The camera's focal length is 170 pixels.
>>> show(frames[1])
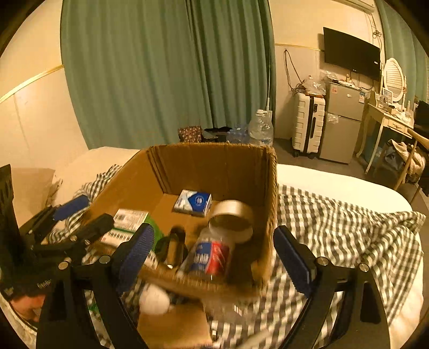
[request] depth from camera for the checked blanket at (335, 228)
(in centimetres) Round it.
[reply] 26
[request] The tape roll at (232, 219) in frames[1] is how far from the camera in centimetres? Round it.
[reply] 26
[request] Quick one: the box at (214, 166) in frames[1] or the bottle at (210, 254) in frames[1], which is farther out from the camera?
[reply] box
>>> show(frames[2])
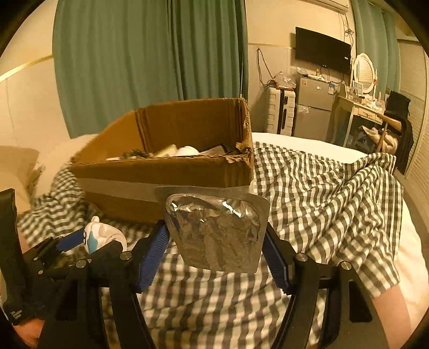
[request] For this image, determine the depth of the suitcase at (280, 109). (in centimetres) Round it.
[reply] 142
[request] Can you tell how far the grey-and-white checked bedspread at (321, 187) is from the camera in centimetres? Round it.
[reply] 27
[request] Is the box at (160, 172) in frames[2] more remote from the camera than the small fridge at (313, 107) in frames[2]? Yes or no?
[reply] no
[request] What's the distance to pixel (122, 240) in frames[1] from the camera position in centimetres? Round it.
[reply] 22
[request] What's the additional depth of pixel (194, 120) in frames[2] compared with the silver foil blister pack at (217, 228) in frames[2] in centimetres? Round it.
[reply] 26
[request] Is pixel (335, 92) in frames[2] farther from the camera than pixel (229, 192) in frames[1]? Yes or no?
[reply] yes
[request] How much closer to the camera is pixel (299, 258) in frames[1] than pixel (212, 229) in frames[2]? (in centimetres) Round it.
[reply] 3
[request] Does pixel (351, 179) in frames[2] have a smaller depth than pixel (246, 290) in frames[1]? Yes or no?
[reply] no
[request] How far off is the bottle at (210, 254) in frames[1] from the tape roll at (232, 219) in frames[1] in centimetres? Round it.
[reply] 7
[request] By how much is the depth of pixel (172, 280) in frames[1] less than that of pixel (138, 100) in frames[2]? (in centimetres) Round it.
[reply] 110
